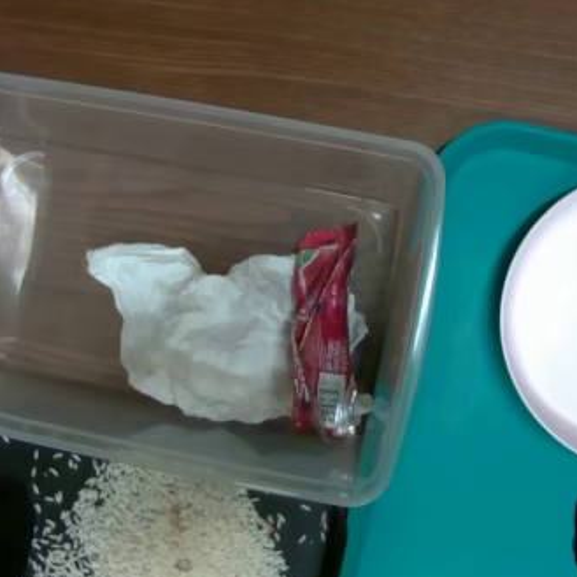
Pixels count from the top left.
<question>Align with the red wrapper at (327,248): left or right?</question>
<answer>Right</answer>
<question>How far in front of the tool tip does the red wrapper at (327,248) sit along the gripper's pointing direction, ignoring sideways offset?</question>
<answer>Roughly 26.9 centimeters</answer>
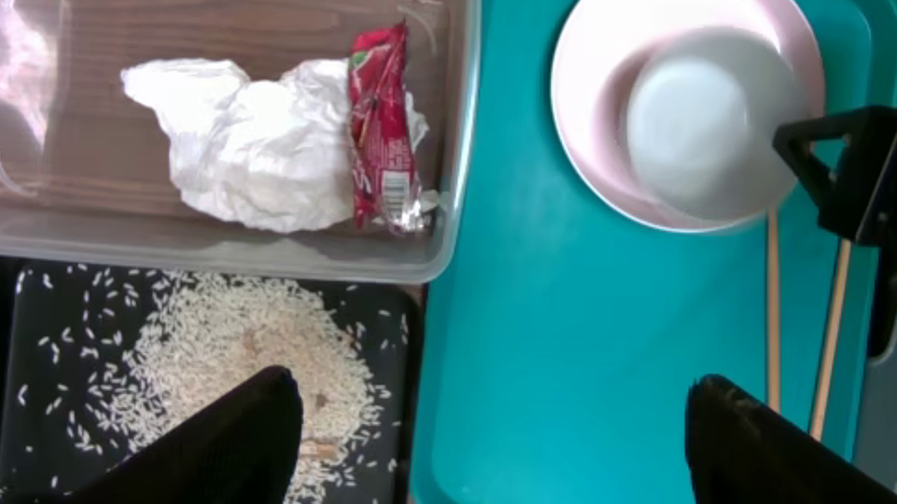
<question>Align with the white bowl at (721,90): left or right?</question>
<answer>Right</answer>
<question>How far in front of the tool tip does the red wrapper at (386,181) sit along the gripper's pointing direction, ignoring sideways offset?</question>
<answer>Roughly 25.5 centimeters</answer>
